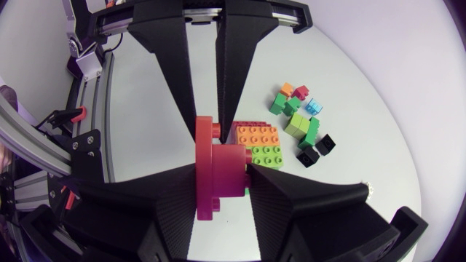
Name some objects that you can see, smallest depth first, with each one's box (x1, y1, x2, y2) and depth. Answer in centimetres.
1. lime green toy block: [246, 146, 283, 170], 22.0 cm
2. orange toy block: [236, 127, 280, 146], 23.3 cm
3. black toy block: [296, 146, 320, 167], 26.5 cm
4. green toy block: [298, 117, 320, 150], 27.1 cm
5. lime green toy block: [292, 117, 310, 140], 28.1 cm
6. black toy block: [315, 134, 336, 156], 28.1 cm
7. lime green toy block: [284, 113, 305, 136], 28.8 cm
8. green toy block: [269, 93, 287, 115], 30.8 cm
9. green toy block: [283, 97, 301, 116], 30.8 cm
10. transparent blue toy block: [305, 98, 323, 116], 32.0 cm
11. orange toy block: [280, 82, 293, 98], 33.0 cm

